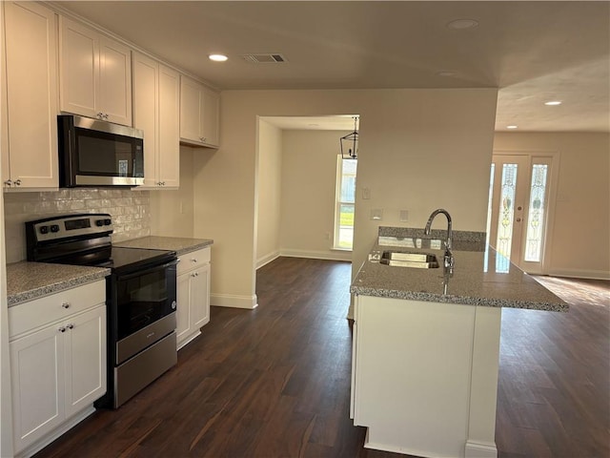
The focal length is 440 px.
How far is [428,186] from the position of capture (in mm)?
4340

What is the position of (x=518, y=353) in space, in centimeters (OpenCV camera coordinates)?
(184, 107, 382)

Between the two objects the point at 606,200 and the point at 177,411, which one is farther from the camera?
the point at 606,200

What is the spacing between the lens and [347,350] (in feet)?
12.2

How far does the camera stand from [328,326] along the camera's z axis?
430cm

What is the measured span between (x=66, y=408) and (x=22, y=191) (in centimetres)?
116

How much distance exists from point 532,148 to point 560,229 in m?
1.40

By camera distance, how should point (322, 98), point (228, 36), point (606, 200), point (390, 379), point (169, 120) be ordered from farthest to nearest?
point (606, 200)
point (322, 98)
point (169, 120)
point (228, 36)
point (390, 379)

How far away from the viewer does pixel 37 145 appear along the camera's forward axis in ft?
7.76

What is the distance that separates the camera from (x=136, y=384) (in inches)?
112

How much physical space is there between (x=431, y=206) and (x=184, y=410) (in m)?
2.88

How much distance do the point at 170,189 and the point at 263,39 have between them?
5.39ft

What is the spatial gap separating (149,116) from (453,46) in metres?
2.25

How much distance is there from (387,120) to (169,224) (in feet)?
7.84

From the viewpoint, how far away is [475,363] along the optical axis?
2.21 meters

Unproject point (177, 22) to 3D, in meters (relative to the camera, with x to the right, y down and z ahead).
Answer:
(-0.76, -1.24, 2.65)

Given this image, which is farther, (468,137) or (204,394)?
(468,137)

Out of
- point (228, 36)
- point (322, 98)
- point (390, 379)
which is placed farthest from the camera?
point (322, 98)

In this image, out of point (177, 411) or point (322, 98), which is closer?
point (177, 411)

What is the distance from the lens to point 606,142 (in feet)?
22.8

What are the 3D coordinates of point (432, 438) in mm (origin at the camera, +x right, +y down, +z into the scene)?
(657, 1080, 2287)

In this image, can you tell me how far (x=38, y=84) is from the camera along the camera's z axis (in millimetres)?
2359

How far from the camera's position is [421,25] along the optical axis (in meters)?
2.56
